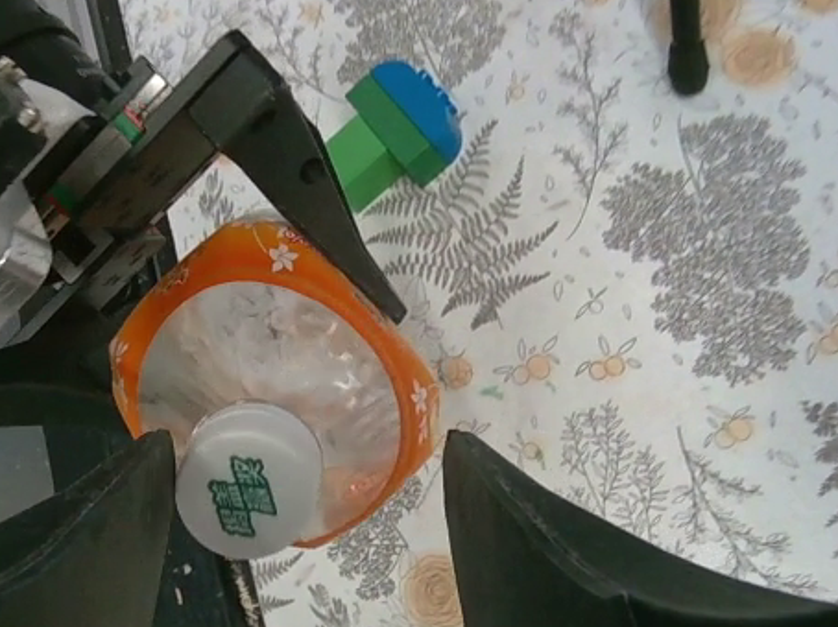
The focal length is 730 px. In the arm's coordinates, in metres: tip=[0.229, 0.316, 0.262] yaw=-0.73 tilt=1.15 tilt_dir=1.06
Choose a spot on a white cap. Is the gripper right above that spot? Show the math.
White cap: pixel (251, 469)
Going straight down, the gripper lands at: (309, 446)
Gap right in the image ≈ -0.009 m
Gap up in the image ≈ -0.004 m
Image right, in the arm's axes = (cos(yaw), sin(yaw)) = (cos(-0.73), sin(-0.73)) = (0.745, -0.667)
Image up, in the arm's axes = (-sin(yaw), cos(yaw)) = (0.667, 0.745)
Move = gap right * image right + gap up * image up = -0.009 * (0.745, -0.667) + (-0.004) * (0.667, 0.745) = (-0.009, 0.003) m
Target = tip + move = (0.229, 0.316) + (-0.009, 0.003) = (0.220, 0.319) m
Length of the move = sqrt((-0.009)^2 + 0.003^2) = 0.009 m
Lined up (within 0.02 m)? 0.009 < 0.02, so yes
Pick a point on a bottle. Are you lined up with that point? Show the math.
Bottle: pixel (272, 318)
Going straight down, the gripper lands at: (309, 446)
Gap right in the image ≈ -0.025 m
Gap up in the image ≈ 0.038 m
Image right, in the arm's axes = (cos(yaw), sin(yaw)) = (cos(-0.73), sin(-0.73)) = (0.745, -0.667)
Image up, in the arm's axes = (-sin(yaw), cos(yaw)) = (0.667, 0.745)
Move = gap right * image right + gap up * image up = -0.025 * (0.745, -0.667) + 0.038 * (0.667, 0.745) = (0.007, 0.045) m
Target = tip + move = (0.229, 0.316) + (0.007, 0.045) = (0.236, 0.361) m
Length of the move = sqrt(0.007^2 + 0.045^2) = 0.046 m
Lined up (within 0.02 m)? 0.046 >= 0.02, so no
